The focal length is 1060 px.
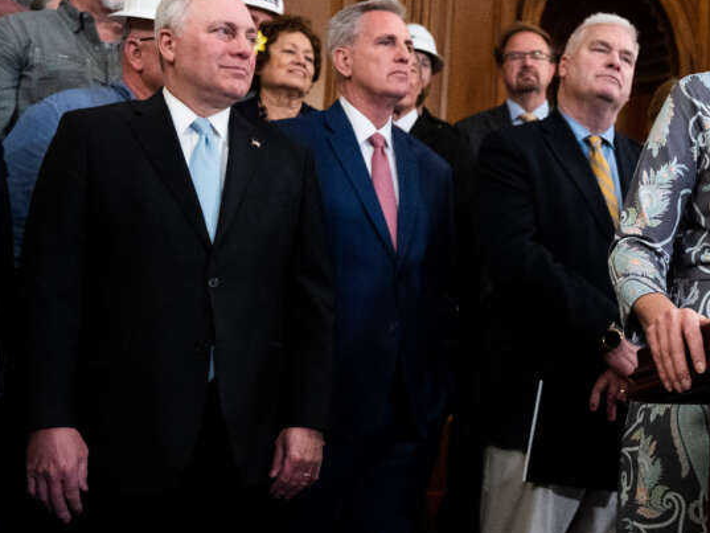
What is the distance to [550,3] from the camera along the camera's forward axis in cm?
638

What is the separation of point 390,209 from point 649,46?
4.38 metres

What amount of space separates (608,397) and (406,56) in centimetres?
94

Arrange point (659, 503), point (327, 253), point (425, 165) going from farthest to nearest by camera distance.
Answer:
point (425, 165)
point (327, 253)
point (659, 503)

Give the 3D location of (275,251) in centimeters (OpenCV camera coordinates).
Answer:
(-14, -3, 203)

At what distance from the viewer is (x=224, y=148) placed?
2.07 metres

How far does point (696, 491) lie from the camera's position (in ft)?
4.05

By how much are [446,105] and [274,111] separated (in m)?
2.05

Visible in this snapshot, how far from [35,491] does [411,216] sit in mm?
1005

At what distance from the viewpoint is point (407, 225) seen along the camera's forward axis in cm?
242

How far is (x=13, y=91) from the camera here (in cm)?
287

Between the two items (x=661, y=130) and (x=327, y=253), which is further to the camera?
(x=327, y=253)

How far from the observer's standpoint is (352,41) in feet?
8.43

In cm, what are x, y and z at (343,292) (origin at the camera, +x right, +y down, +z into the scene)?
(-2, 6, 231)

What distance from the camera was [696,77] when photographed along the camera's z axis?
1.34m

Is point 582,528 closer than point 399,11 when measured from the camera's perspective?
Yes

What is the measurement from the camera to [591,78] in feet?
7.79

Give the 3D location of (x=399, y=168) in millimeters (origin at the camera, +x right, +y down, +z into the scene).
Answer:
(108, -229, 2486)

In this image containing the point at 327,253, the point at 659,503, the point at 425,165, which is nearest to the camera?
the point at 659,503

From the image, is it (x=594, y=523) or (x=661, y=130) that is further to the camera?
(x=594, y=523)

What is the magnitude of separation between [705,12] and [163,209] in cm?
511

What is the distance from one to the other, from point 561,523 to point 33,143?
1.38 metres

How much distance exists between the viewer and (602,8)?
20.6 ft
